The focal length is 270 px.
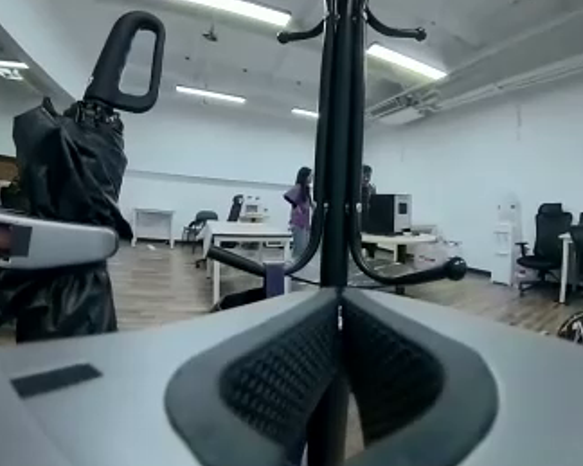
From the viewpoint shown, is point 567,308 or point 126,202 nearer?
point 567,308

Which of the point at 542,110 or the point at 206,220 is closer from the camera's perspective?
the point at 542,110

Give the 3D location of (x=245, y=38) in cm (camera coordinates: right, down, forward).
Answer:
(-84.2, -297.1, 355.6)

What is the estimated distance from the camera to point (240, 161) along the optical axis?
19.346 feet

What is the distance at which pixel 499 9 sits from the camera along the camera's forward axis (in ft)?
6.956

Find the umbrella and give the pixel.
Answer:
(67, 164)

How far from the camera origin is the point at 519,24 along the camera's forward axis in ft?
7.411

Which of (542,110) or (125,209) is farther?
(125,209)

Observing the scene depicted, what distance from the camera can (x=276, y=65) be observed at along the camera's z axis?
435.3 cm

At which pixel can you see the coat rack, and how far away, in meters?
(340,45), 0.262 meters

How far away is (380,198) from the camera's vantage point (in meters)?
3.036

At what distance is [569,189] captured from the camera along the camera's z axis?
7.767ft

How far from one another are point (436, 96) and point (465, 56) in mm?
869

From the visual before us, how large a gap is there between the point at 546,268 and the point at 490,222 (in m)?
1.135

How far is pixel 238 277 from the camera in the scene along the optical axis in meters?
3.924

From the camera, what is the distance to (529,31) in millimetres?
1859

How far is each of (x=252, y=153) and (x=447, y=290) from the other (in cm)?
467.1

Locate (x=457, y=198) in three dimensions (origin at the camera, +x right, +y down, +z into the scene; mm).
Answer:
(2722, -444, 3957)

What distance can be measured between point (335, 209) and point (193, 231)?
237.92 inches
